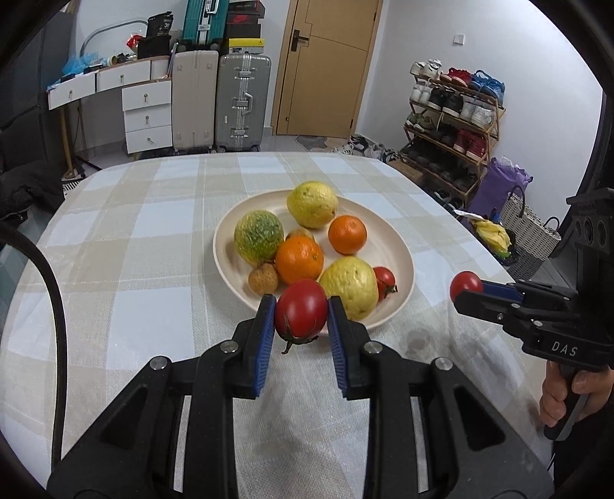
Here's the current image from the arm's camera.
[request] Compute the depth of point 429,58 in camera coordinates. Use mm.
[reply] It's about 1225 millimetres away.
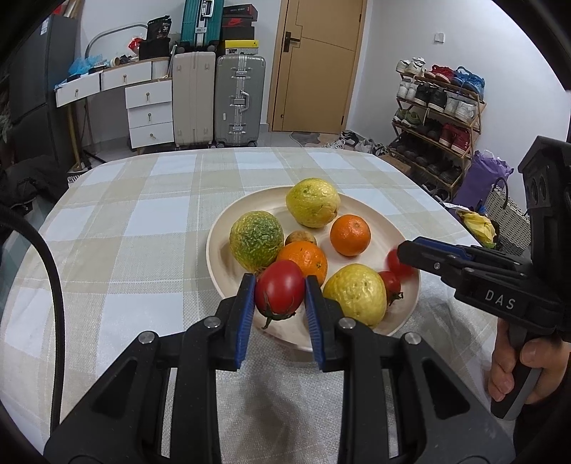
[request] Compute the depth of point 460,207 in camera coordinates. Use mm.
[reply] It's about 640 millimetres away.
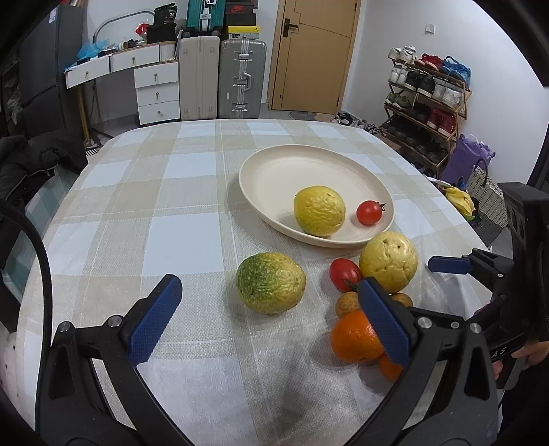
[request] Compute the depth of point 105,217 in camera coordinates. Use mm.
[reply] It's about 196 millimetres away.
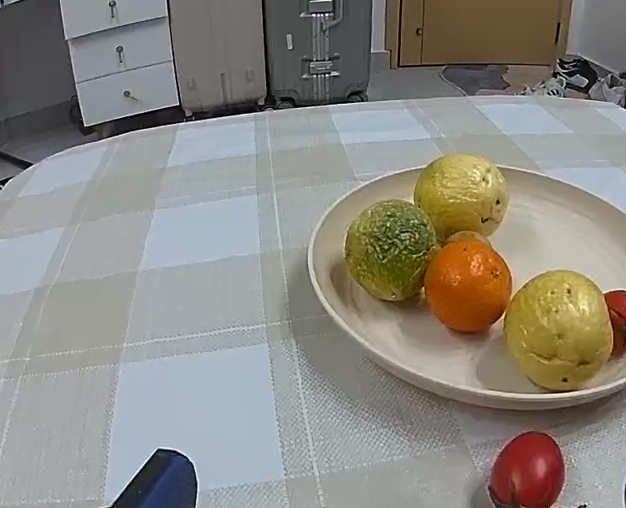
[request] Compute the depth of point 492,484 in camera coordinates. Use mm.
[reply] It's about 157 millimetres away.
